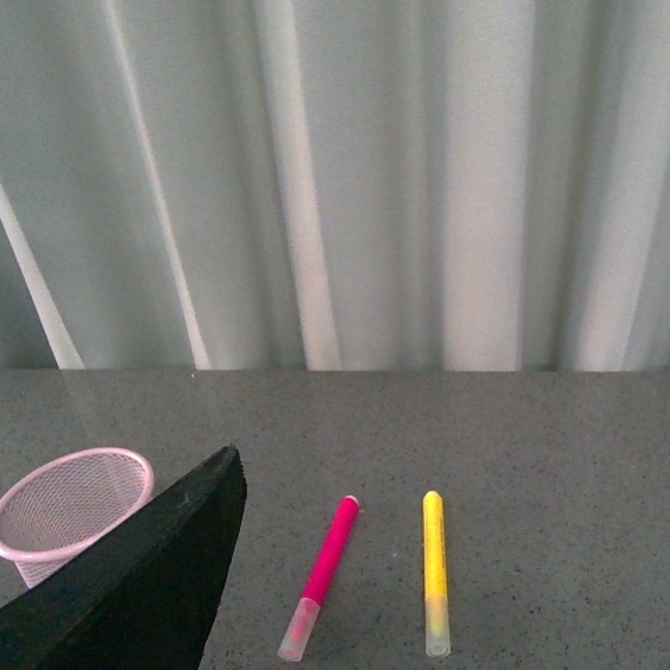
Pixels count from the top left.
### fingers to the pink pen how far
317 mm from the fingertips.

